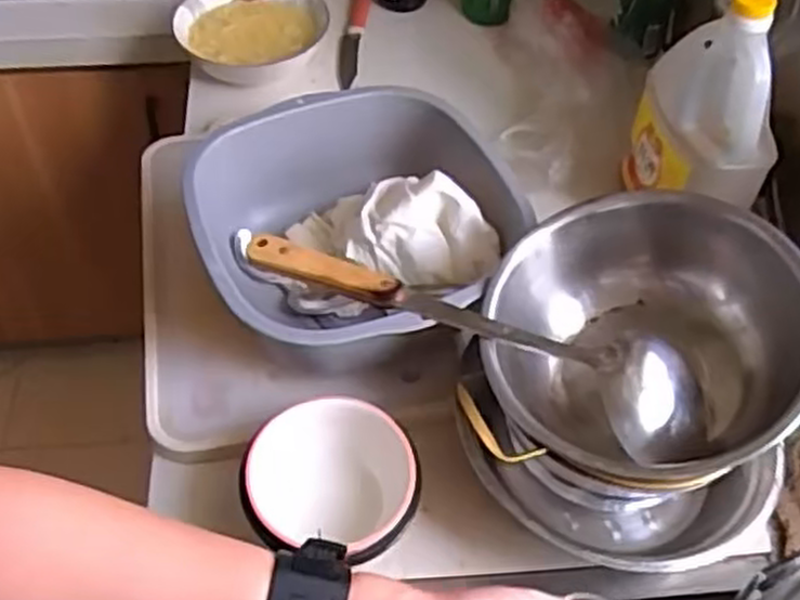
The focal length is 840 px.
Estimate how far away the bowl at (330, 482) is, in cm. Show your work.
Edges: (239, 482), (419, 482)
Physical span ≈ 12.9 cm
Span in pixels = 419 − 239 = 180 px
Distance from the camera = focal length × physical span ÷ span in pixels = 840 × 12.9 ÷ 180 = 60.2 cm
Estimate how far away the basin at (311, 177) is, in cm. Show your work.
Edges: (186, 216), (535, 216)
Physical span ≈ 29.7 cm
Span in pixels = 535 − 186 = 349 px
Distance from the camera = focal length × physical span ÷ span in pixels = 840 × 29.7 ÷ 349 = 71.5 cm
